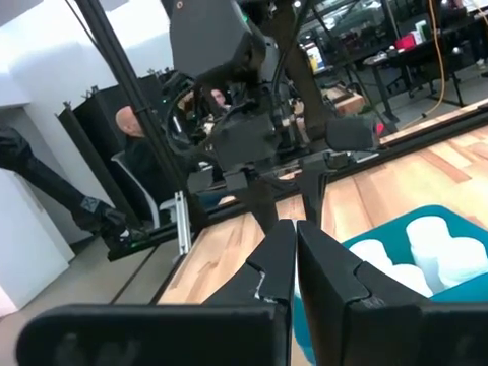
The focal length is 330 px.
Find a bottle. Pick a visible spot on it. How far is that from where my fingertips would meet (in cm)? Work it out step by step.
Where the fingertips would meet: pixel (301, 237), depth ≈ 10.9 cm
Bottle: pixel (465, 263), depth ≈ 25.3 cm
Forward = object depth - fingertip depth = 25.3 - 10.9 = 14.4 cm
Right of the fingertips ≈ 14.0 cm
Down from the fingertips ≈ 4.5 cm
Distance = √(forward² + right² + down²) = √(14.4² + 14.0² + 4.5²) = 20.6 cm
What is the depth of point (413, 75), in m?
3.713
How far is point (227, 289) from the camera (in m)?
0.063
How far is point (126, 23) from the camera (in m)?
3.896
